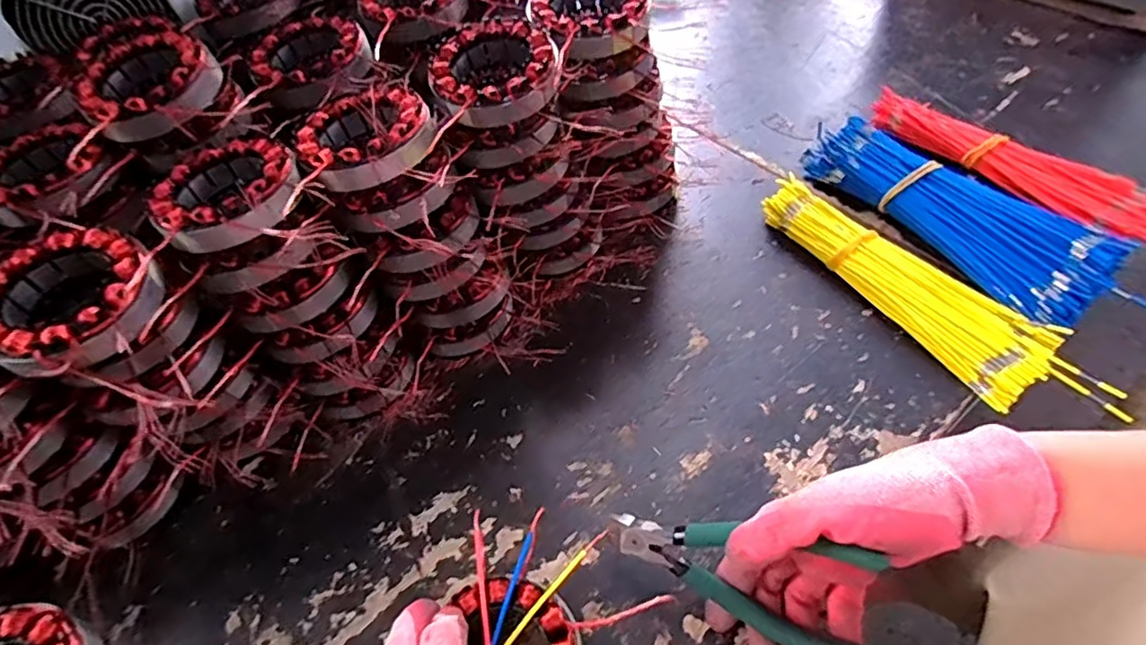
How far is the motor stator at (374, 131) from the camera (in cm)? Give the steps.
Opposite edges: (307, 165), (428, 105)
Real size ≈ 8.8 cm
Size in the image = √((428 − 307)² + (165 − 105)²) = 135 px
Focal length ≈ 610 px
Depth = focal length × real size ÷ size in the image = 610 × 8.8 ÷ 135 = 39.8 cm
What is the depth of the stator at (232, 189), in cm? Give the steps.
Opposite edges: (149, 221), (298, 174)
Real size ≈ 9.7 cm
Size in the image = √((298 − 149)² + (221 − 174)²) = 156 px
Depth = focal length × real size ÷ size in the image = 610 × 9.7 ÷ 156 = 37.9 cm
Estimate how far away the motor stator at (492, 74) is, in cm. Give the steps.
Opposite edges: (427, 74), (559, 74)
Real size ≈ 9.2 cm
Size in the image = 559 − 427 = 132 px
Depth = focal length × real size ÷ size in the image = 610 × 9.2 ÷ 132 = 42.5 cm
